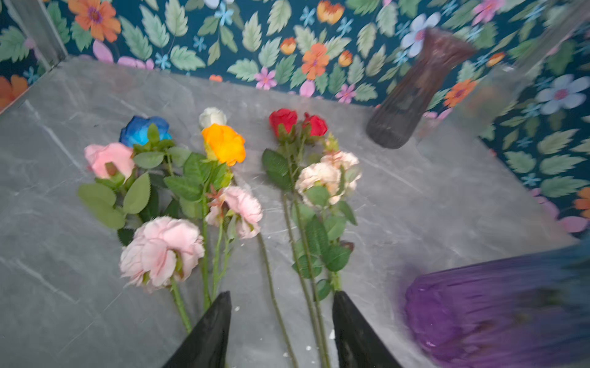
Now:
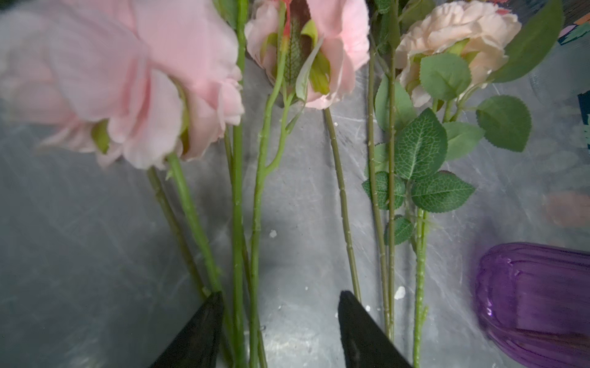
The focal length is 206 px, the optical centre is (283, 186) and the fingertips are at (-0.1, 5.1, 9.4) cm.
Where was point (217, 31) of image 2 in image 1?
[189, 229]
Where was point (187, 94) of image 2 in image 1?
[180, 254]
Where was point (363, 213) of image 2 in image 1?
[295, 284]
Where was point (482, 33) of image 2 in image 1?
[323, 176]
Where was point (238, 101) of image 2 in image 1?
[201, 248]
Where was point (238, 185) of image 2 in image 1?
[206, 286]
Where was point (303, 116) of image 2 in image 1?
[248, 240]
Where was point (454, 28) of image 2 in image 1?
[310, 177]
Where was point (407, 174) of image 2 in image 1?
[317, 252]
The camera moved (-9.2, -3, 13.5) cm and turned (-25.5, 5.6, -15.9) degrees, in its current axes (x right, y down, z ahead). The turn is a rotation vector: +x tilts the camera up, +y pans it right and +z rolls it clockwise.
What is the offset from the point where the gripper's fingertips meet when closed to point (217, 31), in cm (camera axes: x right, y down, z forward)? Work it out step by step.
Same point in image 1: (189, 229)
Lens distortion: small, but non-square pixels can throw off triangulation
Estimated depth ≈ 7.4 cm
Right of the camera ≈ -2.4 cm
Down from the camera ≈ -5.3 cm
From the fingertips = (right, down, depth) - fingertips = (-2.4, -5.3, 7.4) - (-0.1, 5.1, 9.4) = (-2.3, -10.4, -2.0) cm
If I closed now, would that point be between the fingertips? no
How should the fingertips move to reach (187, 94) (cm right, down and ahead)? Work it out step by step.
Same point in image 1: (180, 254)
Lens distortion: small, but non-square pixels can throw off triangulation
Estimated depth ≈ 7.8 cm
Right of the camera ≈ -3.6 cm
Down from the camera ≈ -3.2 cm
From the fingertips = (right, down, depth) - fingertips = (-3.6, -3.2, 7.8) - (-0.1, 5.1, 9.4) = (-3.5, -8.3, -1.6) cm
If I closed now, would that point be between the fingertips? no
